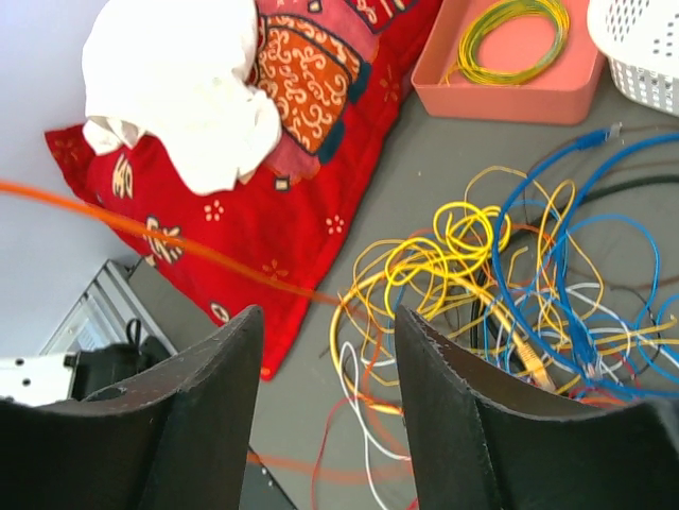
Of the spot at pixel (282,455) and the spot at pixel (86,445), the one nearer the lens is the spot at pixel (86,445).
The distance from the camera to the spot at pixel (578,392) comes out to 0.34 m.
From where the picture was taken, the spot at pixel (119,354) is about 0.46 m away.
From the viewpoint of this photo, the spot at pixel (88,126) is 0.55 m away.
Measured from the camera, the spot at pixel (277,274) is 0.50 m away.
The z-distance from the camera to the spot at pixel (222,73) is 0.43 m.
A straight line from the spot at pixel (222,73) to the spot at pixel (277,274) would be 0.23 m long.
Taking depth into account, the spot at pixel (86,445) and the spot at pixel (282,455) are 0.46 m apart.
